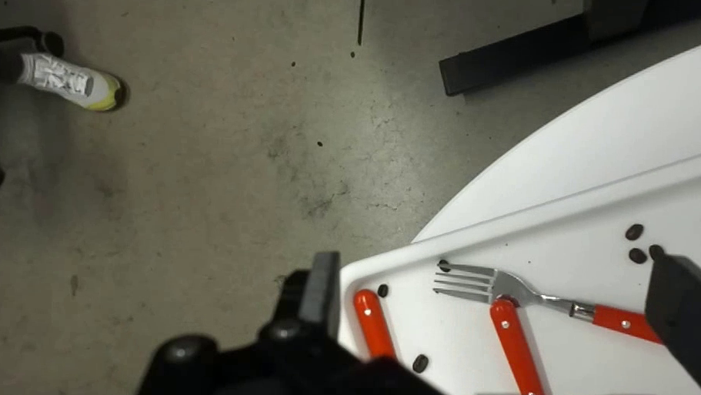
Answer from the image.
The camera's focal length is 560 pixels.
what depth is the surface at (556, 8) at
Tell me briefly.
Around 107 cm.
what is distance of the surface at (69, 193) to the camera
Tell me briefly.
152 cm, roughly.
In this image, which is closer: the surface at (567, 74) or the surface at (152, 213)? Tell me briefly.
The surface at (567, 74) is closer to the camera.
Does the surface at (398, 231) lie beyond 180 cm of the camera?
Nope.
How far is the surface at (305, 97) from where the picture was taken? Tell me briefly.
The depth is 127 cm.
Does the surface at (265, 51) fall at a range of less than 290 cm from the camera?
Yep.
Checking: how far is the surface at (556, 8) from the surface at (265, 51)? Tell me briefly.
Roughly 64 cm.
